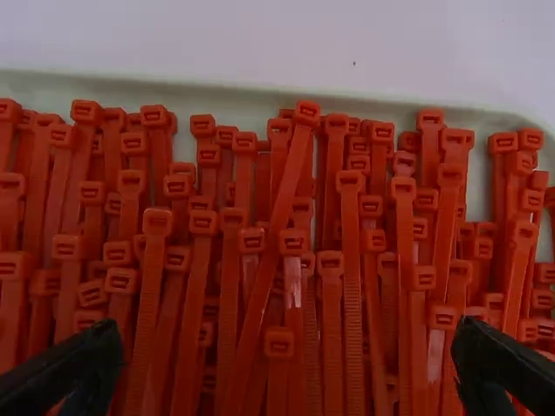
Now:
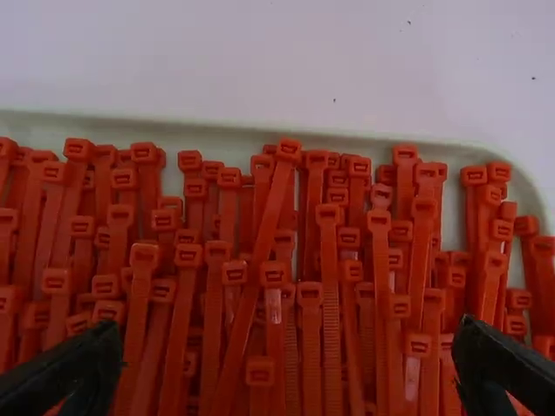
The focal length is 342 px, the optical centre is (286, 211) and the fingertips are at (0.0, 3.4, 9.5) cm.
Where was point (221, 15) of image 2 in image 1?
out of view
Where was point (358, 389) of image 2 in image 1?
[379, 362]
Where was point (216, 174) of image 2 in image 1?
[231, 140]
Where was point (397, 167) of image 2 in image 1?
[422, 133]
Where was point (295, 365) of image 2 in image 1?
[314, 337]
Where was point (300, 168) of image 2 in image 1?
[319, 135]
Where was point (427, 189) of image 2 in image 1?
[453, 157]
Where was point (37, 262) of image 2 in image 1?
[46, 228]
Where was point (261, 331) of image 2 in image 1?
[279, 301]
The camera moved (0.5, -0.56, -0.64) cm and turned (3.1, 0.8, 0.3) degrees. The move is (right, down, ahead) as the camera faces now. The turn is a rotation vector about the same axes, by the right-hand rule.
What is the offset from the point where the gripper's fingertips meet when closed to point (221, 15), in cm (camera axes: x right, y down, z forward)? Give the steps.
Match in image 1: out of view, so can't triangulate
Estimated depth ≈ 16.7 cm
Right of the camera = (x - centre x) * depth / focal length = (221 - 286) * 16.7 / 342 = -3.2 cm
Down from the camera = (y - centre y) * depth / focal length = (15 - 211) * 16.7 / 342 = -9.6 cm
Offset = (right, down, depth) - fingertips = (-3.2, -9.6, 16.7) - (0.0, 3.4, 9.5) = (-3.2, -13.0, 7.2) cm
Between the fingers? no
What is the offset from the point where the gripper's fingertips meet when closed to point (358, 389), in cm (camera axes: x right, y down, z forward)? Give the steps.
Match in image 1: (379, 362)
Lens distortion: small
Without the rotation = (379, 362) rotated by (-3.1, -0.8, -0.3) degrees = (377, 384)
Shift in x = 377 - 358 = 19 px
Pixels from centre = 377 - 286 = 91 px
Depth = (focal length * move right - pixels from centre * move ahead) / shift = (342 * 0.5 - 91 * (-0.64)) / 19 = (171 - (-58.24)) / 19 = 229.24 / 19 = 12.1 cm
Right of the camera = (x - centre x) * depth / focal length = (358 - 286) * 12.1 / 342 = 2.5 cm
Down from the camera = (y - centre y) * depth / focal length = (389 - 211) * 12.1 / 342 = 6.3 cm
Offset = (right, down, depth) - fingertips = (2.5, 6.3, 12.1) - (0.0, 3.4, 9.5) = (2.5, 2.9, 2.6) cm
Between the fingers? no
